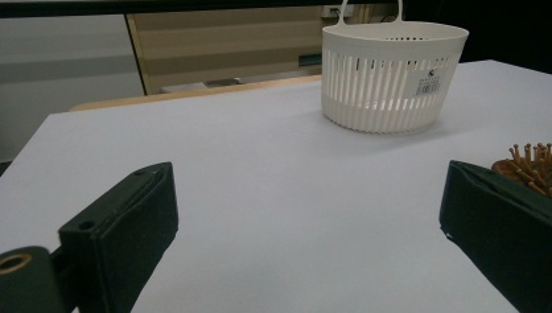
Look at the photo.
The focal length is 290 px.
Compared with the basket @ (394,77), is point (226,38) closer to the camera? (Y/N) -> N
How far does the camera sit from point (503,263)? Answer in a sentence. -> Relative to the camera, point (503,263) sits at a depth of 7.1 cm.
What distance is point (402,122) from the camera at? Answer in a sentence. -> Point (402,122) lies at roughly 31.2 cm from the camera.
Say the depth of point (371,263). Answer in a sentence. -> Relative to the camera, point (371,263) sits at a depth of 17.7 cm.
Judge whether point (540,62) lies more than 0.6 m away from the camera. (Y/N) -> Y
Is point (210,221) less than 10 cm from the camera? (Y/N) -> N
